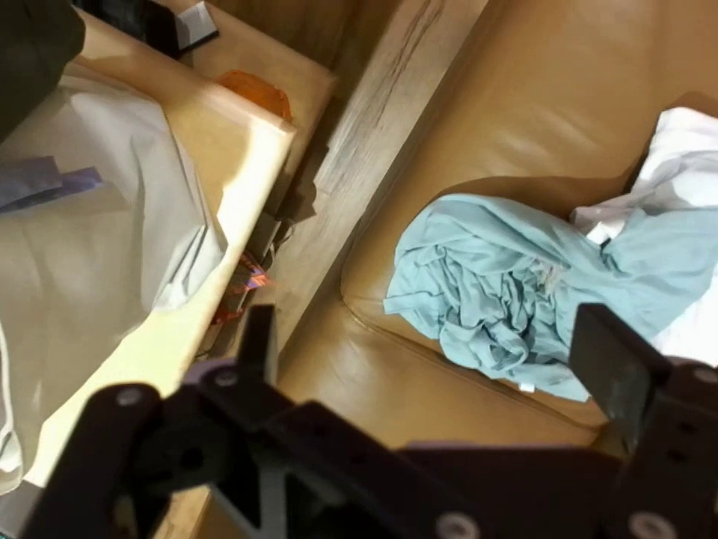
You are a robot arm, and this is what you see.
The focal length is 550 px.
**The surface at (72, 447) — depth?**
approximately 3.6 in

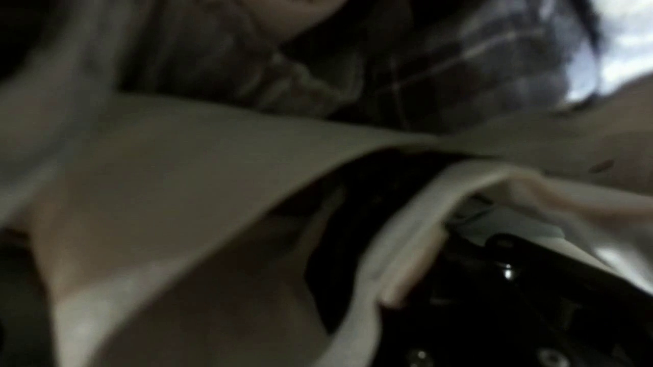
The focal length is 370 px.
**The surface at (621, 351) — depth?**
approximately 3.6 in

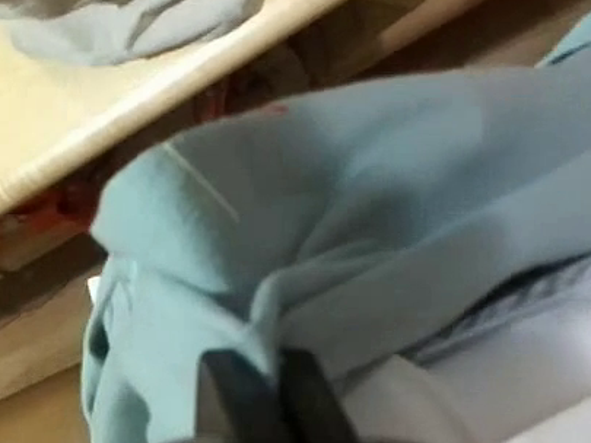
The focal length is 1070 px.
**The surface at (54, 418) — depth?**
approximately 38.3 in

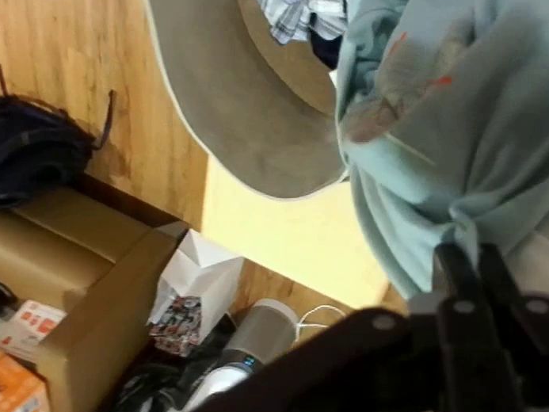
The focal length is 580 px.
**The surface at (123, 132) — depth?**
approximately 83.6 in

